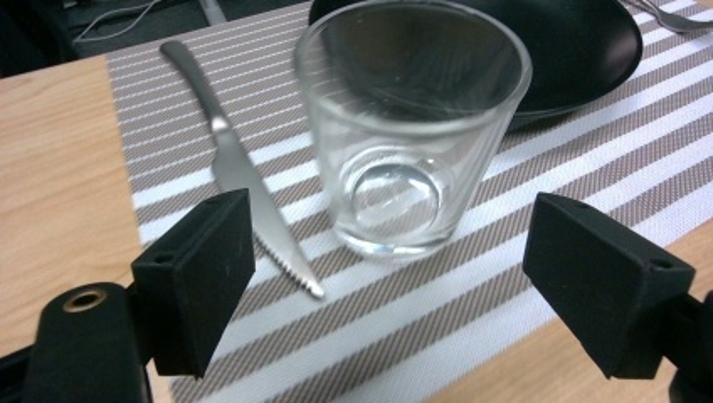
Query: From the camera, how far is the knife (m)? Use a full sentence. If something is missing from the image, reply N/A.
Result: The z-distance from the camera to the knife is 0.196 m.
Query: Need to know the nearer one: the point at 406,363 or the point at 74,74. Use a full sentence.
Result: Comparing the point at 406,363 with the point at 74,74, the nearer to the camera is the point at 406,363.
